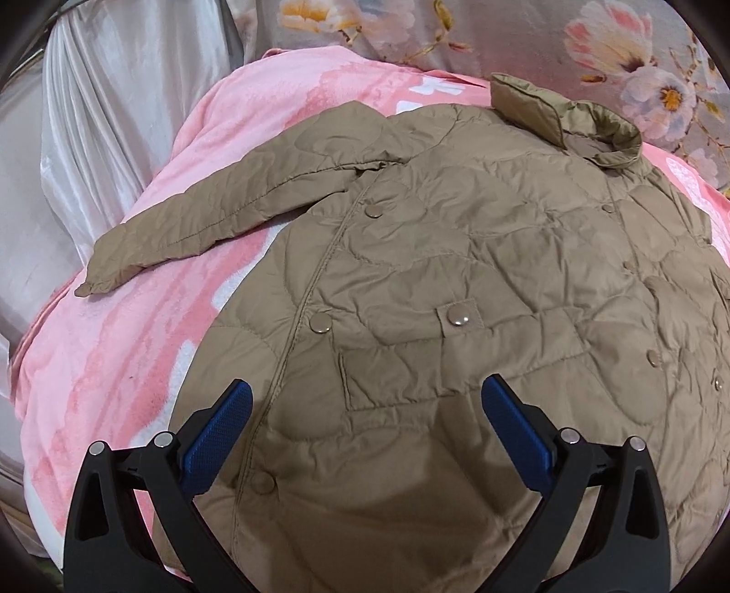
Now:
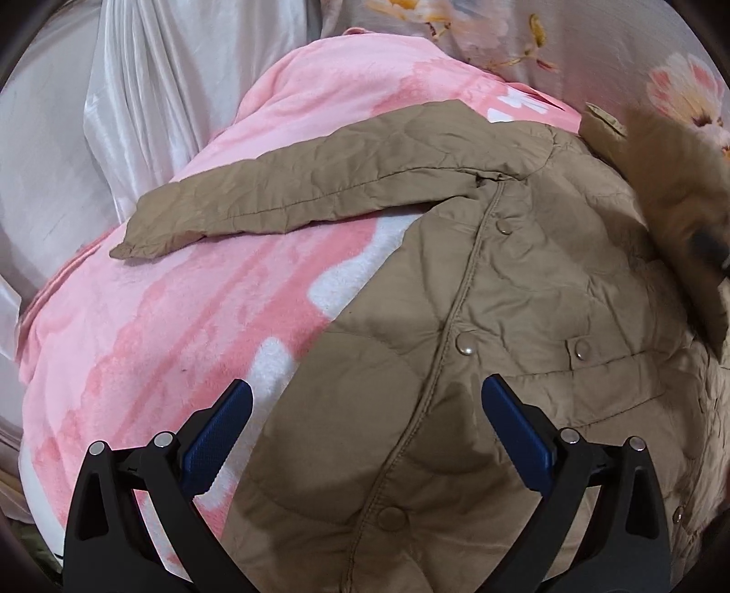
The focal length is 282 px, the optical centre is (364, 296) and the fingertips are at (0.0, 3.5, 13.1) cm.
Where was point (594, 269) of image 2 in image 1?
[482, 231]
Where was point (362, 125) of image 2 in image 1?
[267, 144]
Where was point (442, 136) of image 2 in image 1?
[328, 140]
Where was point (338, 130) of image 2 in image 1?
[248, 153]
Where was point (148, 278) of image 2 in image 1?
[106, 310]
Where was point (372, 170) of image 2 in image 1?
[263, 187]
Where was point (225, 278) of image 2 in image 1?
[157, 300]
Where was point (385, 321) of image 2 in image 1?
[251, 312]
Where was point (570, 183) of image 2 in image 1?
[466, 154]
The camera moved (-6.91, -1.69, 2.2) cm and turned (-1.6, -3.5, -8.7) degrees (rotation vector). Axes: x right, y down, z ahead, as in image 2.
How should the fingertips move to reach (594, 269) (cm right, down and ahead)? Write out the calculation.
Match in image 1: (482, 231)
Lens distortion: too large to triangulate
Depth ≈ 15.5 cm
Right of the camera ≈ 16.8 cm
Down from the camera ≈ -2.0 cm
Offset = (right, down, depth) − fingertips = (16.8, -2.0, 15.5) − (0.0, 3.5, 13.1) = (16.8, -5.5, 2.4) cm
Between the fingers? no
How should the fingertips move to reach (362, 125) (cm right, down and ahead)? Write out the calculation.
Match in image 1: (267, 144)
Lens distortion: too large to triangulate
Depth ≈ 26.4 cm
Right of the camera ≈ -0.2 cm
Down from the camera ≈ -18.5 cm
Offset = (right, down, depth) − fingertips = (-0.2, -18.5, 26.4) − (0.0, 3.5, 13.1) = (-0.2, -22.0, 13.3) cm
Between the fingers? no
